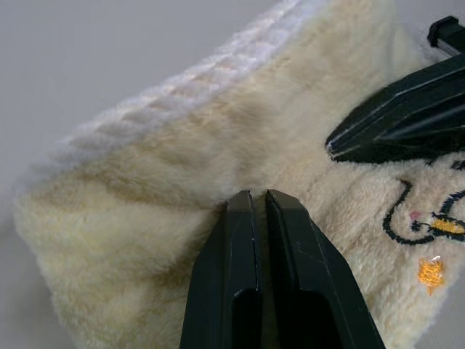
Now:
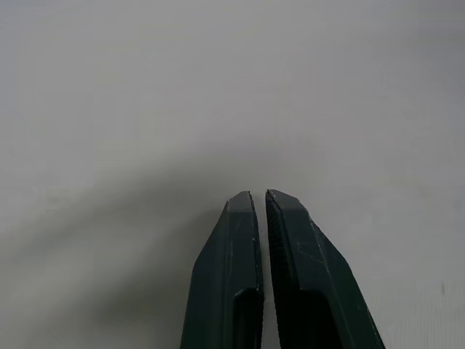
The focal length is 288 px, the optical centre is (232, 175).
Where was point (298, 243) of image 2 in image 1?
on the gripper
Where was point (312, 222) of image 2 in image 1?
on the gripper
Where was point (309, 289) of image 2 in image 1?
on the gripper
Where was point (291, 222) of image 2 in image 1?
on the gripper
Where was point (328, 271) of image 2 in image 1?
on the gripper
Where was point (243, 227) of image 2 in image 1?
on the gripper
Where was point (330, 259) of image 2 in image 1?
on the gripper
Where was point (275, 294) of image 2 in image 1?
on the gripper
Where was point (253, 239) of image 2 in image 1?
on the gripper
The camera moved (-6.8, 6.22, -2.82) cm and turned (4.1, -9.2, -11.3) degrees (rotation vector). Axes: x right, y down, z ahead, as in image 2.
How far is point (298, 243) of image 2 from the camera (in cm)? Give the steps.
Match in image 1: it moves with the camera, so can't triangulate
Depth by eye ~ 6.7 cm
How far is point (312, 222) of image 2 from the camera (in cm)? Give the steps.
Match in image 1: it moves with the camera, so can't triangulate
Depth by eye ~ 7.3 cm
